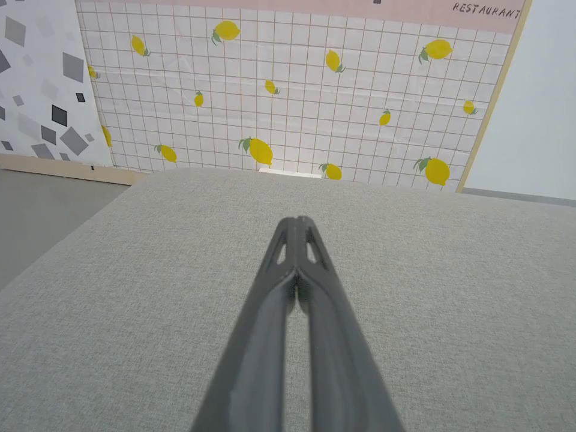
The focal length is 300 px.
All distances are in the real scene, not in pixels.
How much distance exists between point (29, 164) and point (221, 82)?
0.972 metres

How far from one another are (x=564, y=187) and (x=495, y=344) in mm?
1285

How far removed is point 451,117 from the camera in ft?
2.846

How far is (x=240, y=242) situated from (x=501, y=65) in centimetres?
90.7

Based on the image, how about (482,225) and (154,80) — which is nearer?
(482,225)

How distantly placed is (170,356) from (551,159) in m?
1.397

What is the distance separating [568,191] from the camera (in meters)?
1.113

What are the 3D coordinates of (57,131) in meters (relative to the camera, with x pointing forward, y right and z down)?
(1.073, -0.886, -0.324)

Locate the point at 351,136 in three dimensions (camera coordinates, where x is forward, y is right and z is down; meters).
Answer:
(0.936, 0.206, -0.258)

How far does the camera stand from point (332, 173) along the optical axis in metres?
1.002

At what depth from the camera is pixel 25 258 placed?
84.2 cm

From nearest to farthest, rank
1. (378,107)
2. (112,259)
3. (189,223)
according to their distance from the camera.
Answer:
(112,259) < (189,223) < (378,107)

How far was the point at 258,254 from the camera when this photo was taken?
0.307 m

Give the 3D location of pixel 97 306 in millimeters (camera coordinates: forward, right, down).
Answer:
(251, -166, 79)

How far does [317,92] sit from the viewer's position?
87.6cm

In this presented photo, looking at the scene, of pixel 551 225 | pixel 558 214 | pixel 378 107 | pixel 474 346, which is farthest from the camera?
pixel 378 107

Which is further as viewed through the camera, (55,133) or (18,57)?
(55,133)

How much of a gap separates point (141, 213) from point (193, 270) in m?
0.148

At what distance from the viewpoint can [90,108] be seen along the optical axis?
3.267 feet

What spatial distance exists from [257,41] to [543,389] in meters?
0.923

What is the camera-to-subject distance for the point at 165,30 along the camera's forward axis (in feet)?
2.719

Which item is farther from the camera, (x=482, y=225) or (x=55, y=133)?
(x=55, y=133)

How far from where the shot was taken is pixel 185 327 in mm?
235
